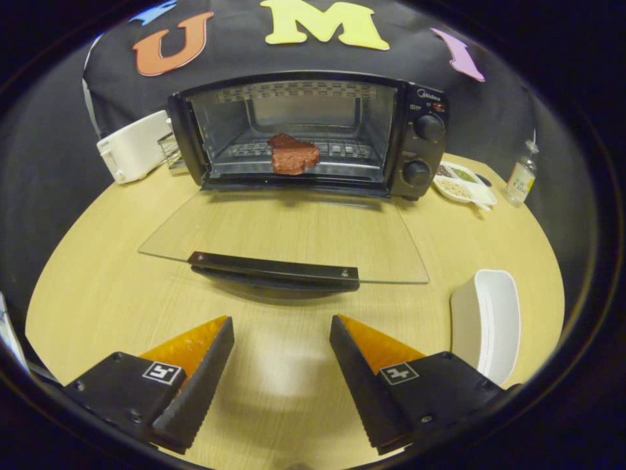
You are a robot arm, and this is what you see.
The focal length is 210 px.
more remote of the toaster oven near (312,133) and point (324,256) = toaster oven near (312,133)
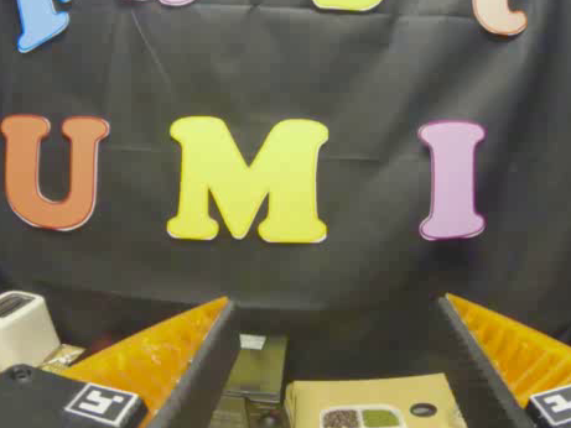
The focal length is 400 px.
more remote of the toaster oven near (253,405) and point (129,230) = point (129,230)
